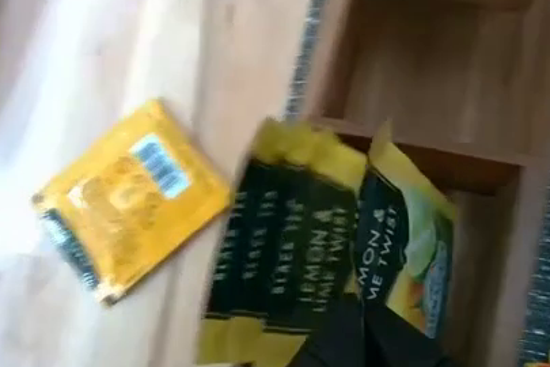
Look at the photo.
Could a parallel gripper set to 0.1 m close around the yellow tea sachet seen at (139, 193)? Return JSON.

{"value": true}

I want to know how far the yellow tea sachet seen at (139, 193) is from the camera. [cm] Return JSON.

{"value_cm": 19.1}

